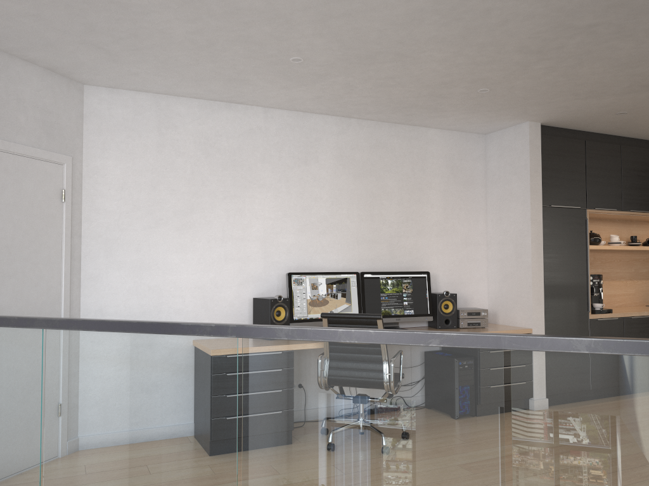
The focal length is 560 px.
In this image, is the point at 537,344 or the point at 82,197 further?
the point at 82,197

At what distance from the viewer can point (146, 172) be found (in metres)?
4.38

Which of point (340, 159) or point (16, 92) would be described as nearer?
point (16, 92)

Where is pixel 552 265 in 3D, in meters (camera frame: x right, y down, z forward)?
(2.18, 0.21, 5.36)

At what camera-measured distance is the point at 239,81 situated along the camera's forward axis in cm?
414

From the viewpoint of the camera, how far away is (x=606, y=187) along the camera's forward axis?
5.73 m

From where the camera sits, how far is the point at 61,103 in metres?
4.00

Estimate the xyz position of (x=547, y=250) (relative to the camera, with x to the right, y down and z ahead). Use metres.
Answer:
(2.12, 0.08, 5.34)

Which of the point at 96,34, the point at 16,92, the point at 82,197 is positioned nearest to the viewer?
the point at 96,34

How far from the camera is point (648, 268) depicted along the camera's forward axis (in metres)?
6.85

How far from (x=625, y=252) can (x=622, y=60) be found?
11.8 ft

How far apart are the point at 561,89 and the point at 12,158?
13.0 feet

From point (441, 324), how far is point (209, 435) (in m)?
3.32

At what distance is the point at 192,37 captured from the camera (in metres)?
3.34

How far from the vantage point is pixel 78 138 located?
163 inches

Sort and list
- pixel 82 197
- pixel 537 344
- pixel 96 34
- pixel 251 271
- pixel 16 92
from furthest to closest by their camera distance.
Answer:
1. pixel 251 271
2. pixel 82 197
3. pixel 16 92
4. pixel 96 34
5. pixel 537 344

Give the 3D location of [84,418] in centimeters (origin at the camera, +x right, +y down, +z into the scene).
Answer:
(-106, 78, 248)

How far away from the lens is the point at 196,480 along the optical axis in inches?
89.7

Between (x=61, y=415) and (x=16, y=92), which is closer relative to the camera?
(x=61, y=415)

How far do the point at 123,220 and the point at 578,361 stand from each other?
3.46 m

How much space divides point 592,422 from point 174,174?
11.6ft

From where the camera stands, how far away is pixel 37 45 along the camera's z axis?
3.47m

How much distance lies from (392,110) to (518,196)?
5.04ft
